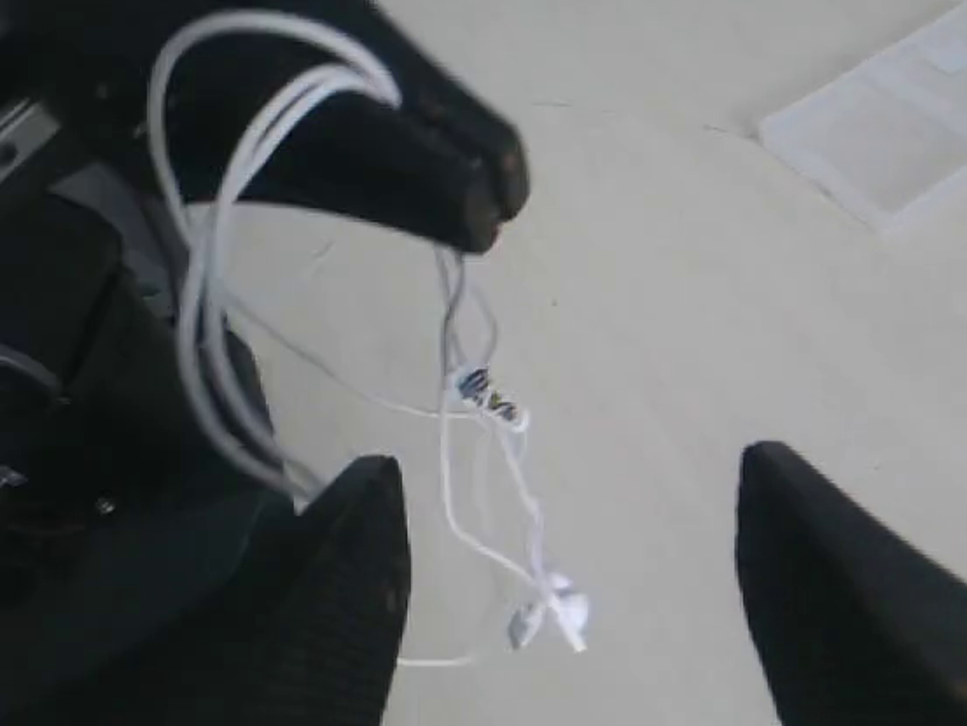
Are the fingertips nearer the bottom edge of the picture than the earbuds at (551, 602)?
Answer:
no
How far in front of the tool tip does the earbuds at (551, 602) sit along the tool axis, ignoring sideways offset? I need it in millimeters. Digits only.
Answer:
231
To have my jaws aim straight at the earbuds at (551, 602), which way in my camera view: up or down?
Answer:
down
